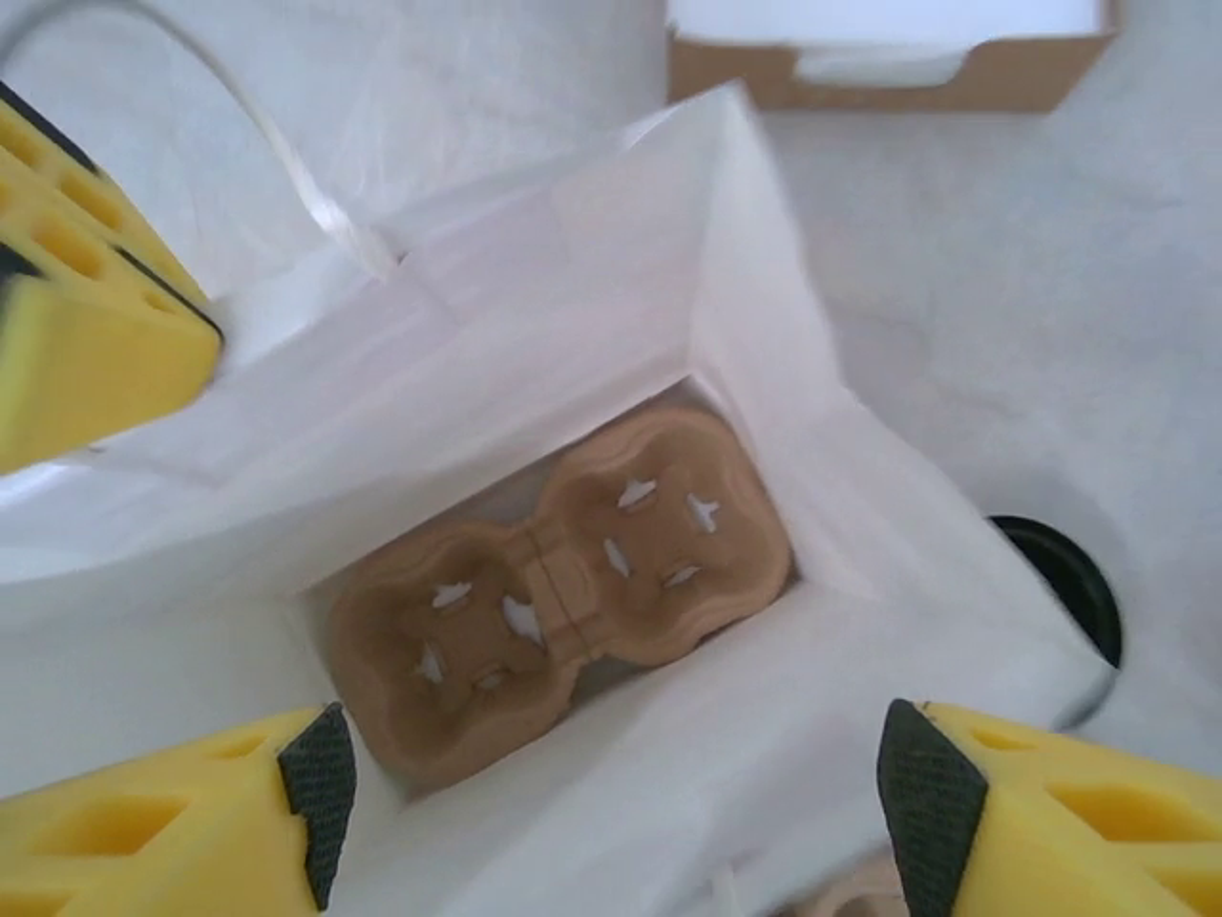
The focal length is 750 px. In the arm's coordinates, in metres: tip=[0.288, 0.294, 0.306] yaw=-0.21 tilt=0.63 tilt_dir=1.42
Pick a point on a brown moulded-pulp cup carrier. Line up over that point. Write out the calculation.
Brown moulded-pulp cup carrier: at (464, 631)
Where the gripper would land: (633, 634)
Error right in the picture ≈ -0.084 m
Error up in the picture ≈ 0.001 m
Picture right, in the arm's axes = (cos(yaw), sin(yaw)) = (cos(-0.21), sin(-0.21)) = (0.978, -0.208)
Picture up, in the arm's axes = (-sin(yaw), cos(yaw)) = (0.208, 0.978)
Move = error right · picture right + error up · picture up = -0.084 · (0.978, -0.208) + 0.001 · (0.208, 0.978) = (-0.082, 0.018) m
New position = tip + move = (0.288, 0.294) + (-0.082, 0.018) = (0.206, 0.312) m
Length of the move = √((-0.082)² + 0.018²) = 0.084 m
Lined up before moving (within 0.02 m)? 0.084 ≥ 0.02, so no
